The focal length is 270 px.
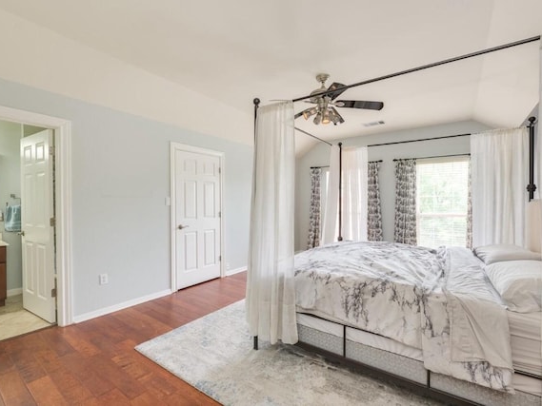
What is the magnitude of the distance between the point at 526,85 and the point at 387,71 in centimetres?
142

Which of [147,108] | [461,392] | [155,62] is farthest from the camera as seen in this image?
[147,108]

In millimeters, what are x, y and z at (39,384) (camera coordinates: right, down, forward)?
(-1668, 1314, 2028)

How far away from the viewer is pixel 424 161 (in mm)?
4998

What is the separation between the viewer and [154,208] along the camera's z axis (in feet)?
12.4

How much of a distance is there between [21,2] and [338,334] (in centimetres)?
349

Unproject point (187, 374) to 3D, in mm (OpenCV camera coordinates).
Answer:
(-636, 1308, 2107)

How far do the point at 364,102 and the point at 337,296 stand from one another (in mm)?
1983

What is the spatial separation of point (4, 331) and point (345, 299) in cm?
338

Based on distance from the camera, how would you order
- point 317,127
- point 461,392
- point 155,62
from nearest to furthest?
point 461,392 < point 155,62 < point 317,127

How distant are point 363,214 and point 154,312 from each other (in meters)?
3.38

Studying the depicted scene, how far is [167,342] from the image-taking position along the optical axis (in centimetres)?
256

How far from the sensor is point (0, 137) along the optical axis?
3.85 meters

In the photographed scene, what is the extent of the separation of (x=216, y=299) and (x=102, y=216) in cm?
174

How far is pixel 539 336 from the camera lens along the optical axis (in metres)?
1.42

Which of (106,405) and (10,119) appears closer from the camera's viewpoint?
(106,405)

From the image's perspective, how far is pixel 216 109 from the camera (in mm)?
4133

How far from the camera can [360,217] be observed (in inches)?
180

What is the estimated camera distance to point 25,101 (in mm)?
2648

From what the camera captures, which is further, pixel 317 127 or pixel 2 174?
pixel 317 127

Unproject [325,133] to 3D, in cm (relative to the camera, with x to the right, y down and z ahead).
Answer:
(116, -147, 573)

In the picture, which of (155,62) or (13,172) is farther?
(13,172)

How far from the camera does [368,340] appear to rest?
1.96m
